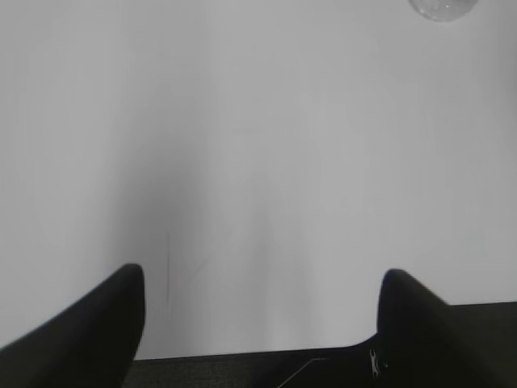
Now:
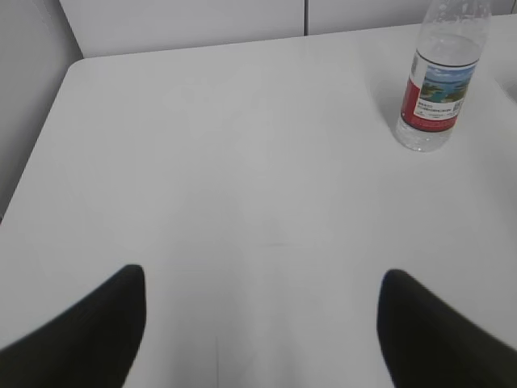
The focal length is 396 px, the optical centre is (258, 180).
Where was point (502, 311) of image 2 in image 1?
[480, 229]
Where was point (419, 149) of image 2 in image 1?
[436, 18]
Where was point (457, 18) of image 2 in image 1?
out of view
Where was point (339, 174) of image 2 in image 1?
[331, 43]
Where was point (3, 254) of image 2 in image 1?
out of view
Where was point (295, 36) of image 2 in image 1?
out of view
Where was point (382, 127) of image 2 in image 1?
out of view
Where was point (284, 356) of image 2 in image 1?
[242, 262]
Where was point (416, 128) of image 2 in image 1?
out of view
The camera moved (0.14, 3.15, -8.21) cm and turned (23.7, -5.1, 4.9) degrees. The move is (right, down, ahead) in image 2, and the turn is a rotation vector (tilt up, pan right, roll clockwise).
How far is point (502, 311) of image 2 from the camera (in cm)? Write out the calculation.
Match in image 1: (480, 229)
Lens distortion: small
With the camera's turn undone = (480, 229) rotated by (-23.7, 5.1, -4.9) degrees = (579, 398)
Disparity in y = 398 - 311 = 87 px
Pixels from centre = 398 - 180 = 218 px
Depth = (focal length × move down - pixels from centre × move ahead) / disparity = (396 × 3.15 - 218 × (-8.21)) / 87 = (1247.4 - (-1789.78)) / 87 = 3037.18 / 87 = 34.9 cm
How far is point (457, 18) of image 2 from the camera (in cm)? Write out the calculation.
Match in image 1: out of view, so can't triangulate
Estimated depth ≈ 36.9 cm
